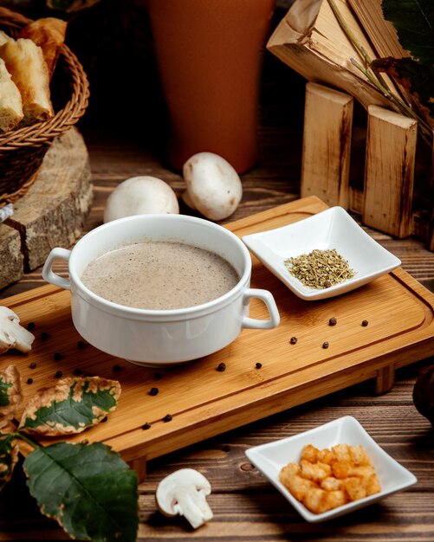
Of the two, the square white dish @ <328, 440> and the white mushroom @ <140, 198>, the one nearest the camera is the square white dish.
Edge to edge, the bread piece @ <47, 38> spans 4.2 centimeters.
Comparing the white mushroom @ <140, 198> with the wooden plank @ <390, 171> by longest dimension, the larger is the wooden plank.
